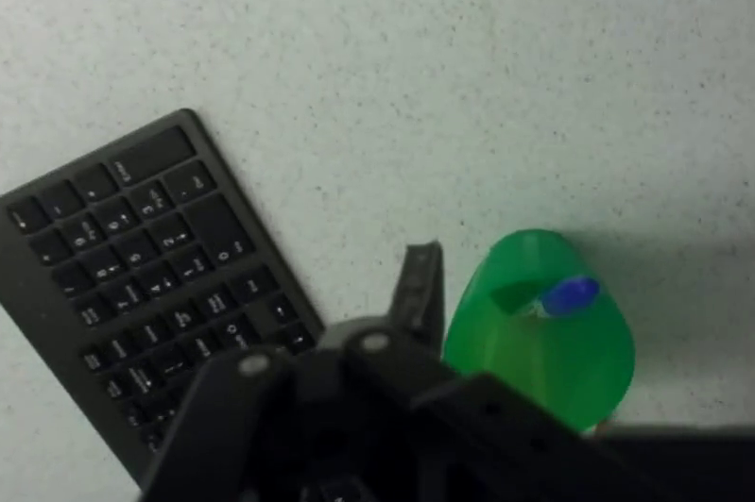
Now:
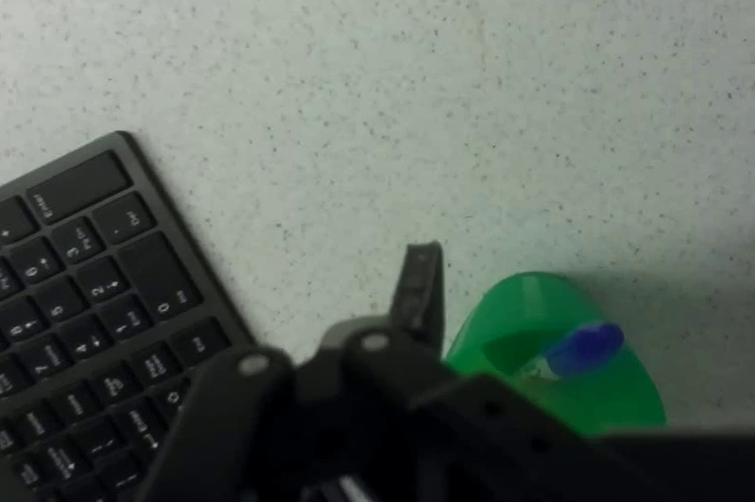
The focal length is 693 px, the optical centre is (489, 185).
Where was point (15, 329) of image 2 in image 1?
[101, 272]
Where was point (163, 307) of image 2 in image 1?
[222, 255]
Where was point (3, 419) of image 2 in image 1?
[92, 345]
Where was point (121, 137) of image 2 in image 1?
[186, 113]
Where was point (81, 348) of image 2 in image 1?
[155, 288]
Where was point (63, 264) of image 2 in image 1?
[140, 219]
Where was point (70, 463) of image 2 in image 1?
[147, 381]
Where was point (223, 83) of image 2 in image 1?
[272, 69]
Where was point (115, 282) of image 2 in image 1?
[183, 234]
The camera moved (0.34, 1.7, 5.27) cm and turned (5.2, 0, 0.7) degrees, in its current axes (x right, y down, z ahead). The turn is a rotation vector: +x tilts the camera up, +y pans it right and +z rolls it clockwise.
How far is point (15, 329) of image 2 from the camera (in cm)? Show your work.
In image 1: (101, 272)
Lens distortion: small
Corrected for the turn = (101, 272) rotated by (-5.2, 0, -0.7) degrees = (96, 342)
Parallax in x = 96 - 15 = 81 px
Pixels from centre = 96 - 489 = -393 px
Depth = (focal length × move right - pixels from centre × move ahead) / parallax = (693 × 0.34 - (-393) × 5.27) / 81 = (235.62 - (-2071.11)) / 81 = 2306.73 / 81 = 28.5 cm
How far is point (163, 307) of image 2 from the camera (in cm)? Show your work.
In image 1: (222, 255)
Lens distortion: small
Corrected for the turn = (222, 255) rotated by (-5.2, 0, -0.7) degrees = (220, 323)
Parallax in x = 220 - 163 = 57 px
Pixels from centre = 220 - 489 = -269 px
Depth = (focal length × move right - pixels from centre × move ahead) / parallax = (693 × 0.34 - (-269) × 5.27) / 57 = (235.62 - (-1417.63)) / 57 = 1653.25 / 57 = 29.0 cm
